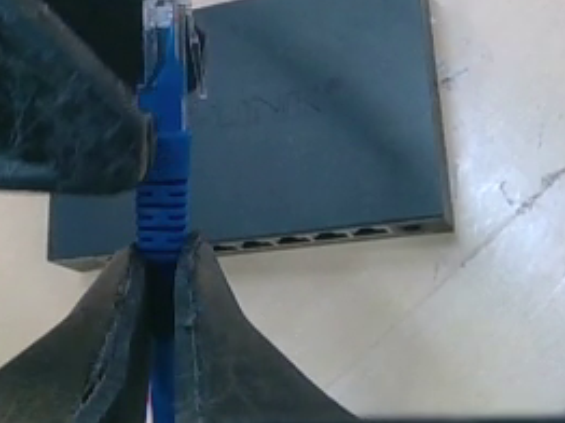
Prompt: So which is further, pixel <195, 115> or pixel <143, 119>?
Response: Pixel <195, 115>

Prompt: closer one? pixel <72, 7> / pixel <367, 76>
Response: Pixel <72, 7>

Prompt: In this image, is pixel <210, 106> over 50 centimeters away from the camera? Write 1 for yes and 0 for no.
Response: 0

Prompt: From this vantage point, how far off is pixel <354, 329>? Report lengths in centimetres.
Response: 31.6 centimeters

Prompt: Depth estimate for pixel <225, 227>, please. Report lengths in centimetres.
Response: 31.7 centimeters

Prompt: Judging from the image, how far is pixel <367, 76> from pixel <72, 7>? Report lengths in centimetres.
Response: 17.8 centimeters

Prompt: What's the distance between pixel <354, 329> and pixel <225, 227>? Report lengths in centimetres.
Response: 5.9 centimeters

